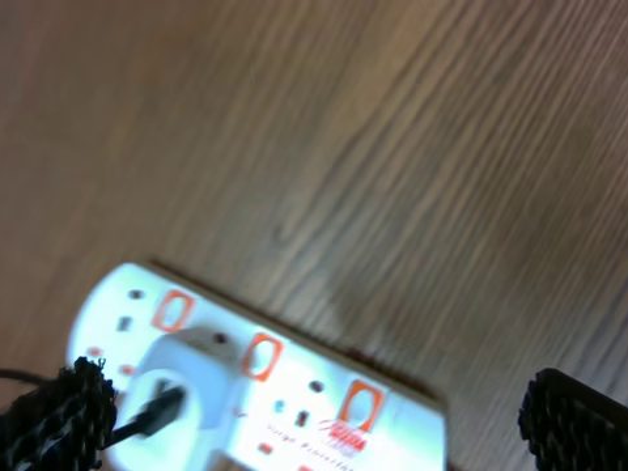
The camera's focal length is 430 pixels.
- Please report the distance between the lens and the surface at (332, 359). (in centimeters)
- Roughly 21.5 centimeters from the viewpoint.
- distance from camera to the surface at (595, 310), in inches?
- Its depth is about 7.8 inches.
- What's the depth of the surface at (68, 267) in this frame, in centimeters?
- Maybe 27.6 centimeters.
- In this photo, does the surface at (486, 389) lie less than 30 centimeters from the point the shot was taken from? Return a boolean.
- True
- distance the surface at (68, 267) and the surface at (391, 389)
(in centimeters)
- Somewhere around 21.4 centimeters.
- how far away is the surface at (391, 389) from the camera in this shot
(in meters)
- That's 0.204 meters.
